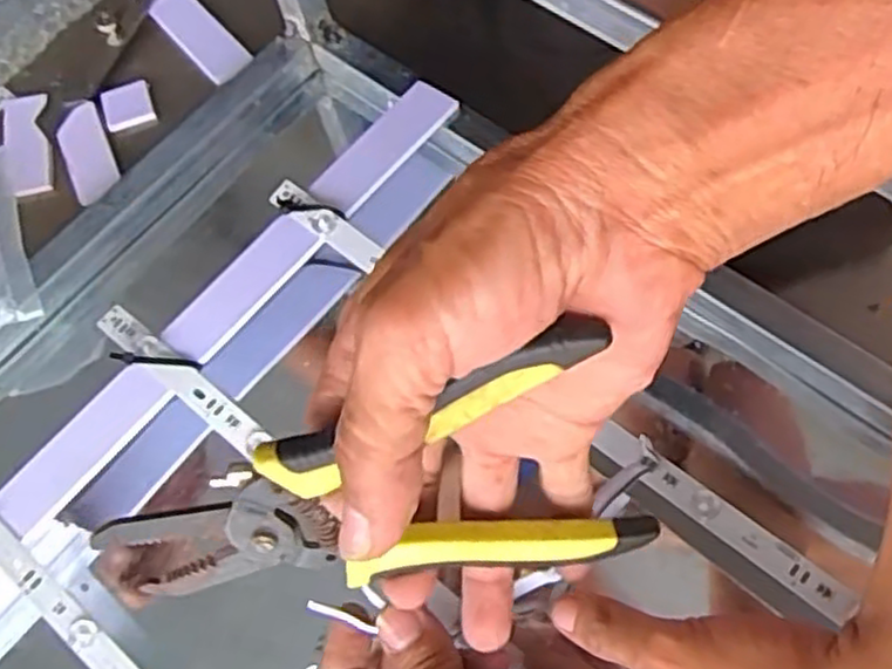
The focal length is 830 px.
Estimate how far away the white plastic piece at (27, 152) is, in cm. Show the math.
Edge pixels: (22, 96), (31, 197)
Real span across the view ≈ 5.9 cm
Apparent span = √((31 - 22)² + (197 - 96)²) = 101 px
Depth = focal length · real span / apparent span = 830 · 5.9 / 101 = 48.5 cm
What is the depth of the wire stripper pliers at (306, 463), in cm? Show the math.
Edge pixels: (98, 526), (659, 534)
Real span across the view ≈ 17.8 cm
Apparent span = √((659 - 98)² + (534 - 526)²) = 561 px
Depth = focal length · real span / apparent span = 830 · 17.8 / 561 = 26.3 cm
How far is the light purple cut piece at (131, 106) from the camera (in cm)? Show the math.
Edge pixels: (102, 114), (152, 100)
Real span across the view ≈ 3.1 cm
Apparent span = √((152 - 102)² + (114 - 100)²) = 52 px
Depth = focal length · real span / apparent span = 830 · 3.1 / 52 = 49.5 cm
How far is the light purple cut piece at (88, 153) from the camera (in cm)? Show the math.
Edge pixels: (71, 109), (102, 197)
Real span across the view ≈ 5.5 cm
Apparent span = √((102 - 71)² + (197 - 109)²) = 93 px
Depth = focal length · real span / apparent span = 830 · 5.5 / 93 = 49.1 cm
